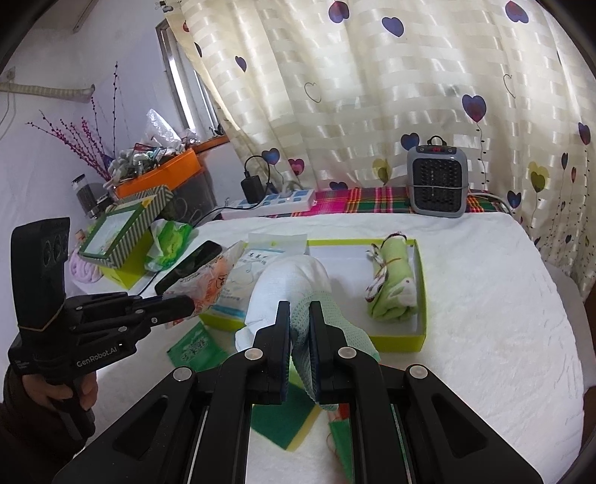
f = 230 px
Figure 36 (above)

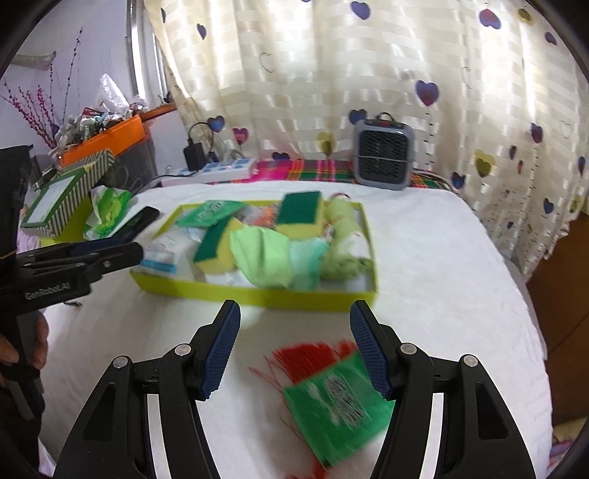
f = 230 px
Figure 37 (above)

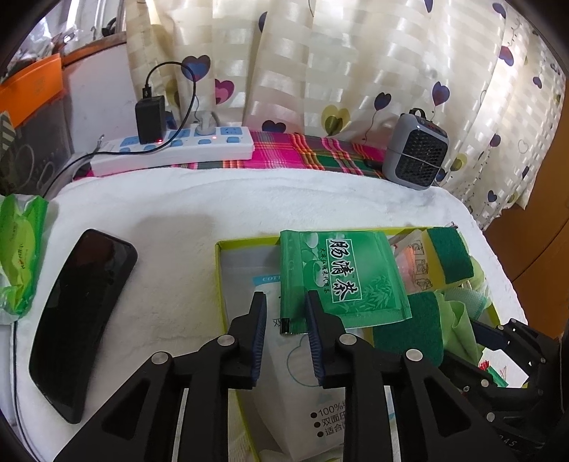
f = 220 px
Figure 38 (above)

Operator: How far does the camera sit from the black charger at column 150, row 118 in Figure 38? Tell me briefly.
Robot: Around 22.5 centimetres.
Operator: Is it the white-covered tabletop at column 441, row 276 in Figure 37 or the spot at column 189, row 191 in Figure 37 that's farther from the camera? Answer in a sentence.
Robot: The spot at column 189, row 191 in Figure 37 is the farther one.
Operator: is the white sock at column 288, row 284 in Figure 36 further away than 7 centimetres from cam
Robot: Yes
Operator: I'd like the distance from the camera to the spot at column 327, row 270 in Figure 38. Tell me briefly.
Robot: About 13.6 centimetres.
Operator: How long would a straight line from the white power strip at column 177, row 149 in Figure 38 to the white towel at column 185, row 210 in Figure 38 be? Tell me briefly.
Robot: approx 11.9 centimetres
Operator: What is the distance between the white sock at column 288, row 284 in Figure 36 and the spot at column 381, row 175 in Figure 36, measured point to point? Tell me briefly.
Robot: Somewhere around 48.8 centimetres.
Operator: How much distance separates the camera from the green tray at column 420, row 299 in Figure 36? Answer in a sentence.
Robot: It's 22.2 centimetres away.
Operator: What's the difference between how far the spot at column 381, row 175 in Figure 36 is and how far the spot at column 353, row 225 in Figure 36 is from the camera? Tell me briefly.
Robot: 10.6 centimetres farther.
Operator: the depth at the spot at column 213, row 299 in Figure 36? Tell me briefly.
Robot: Around 19.0 centimetres.
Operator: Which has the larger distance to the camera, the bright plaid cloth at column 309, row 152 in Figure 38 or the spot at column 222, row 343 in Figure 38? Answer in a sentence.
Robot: It would be the bright plaid cloth at column 309, row 152 in Figure 38.
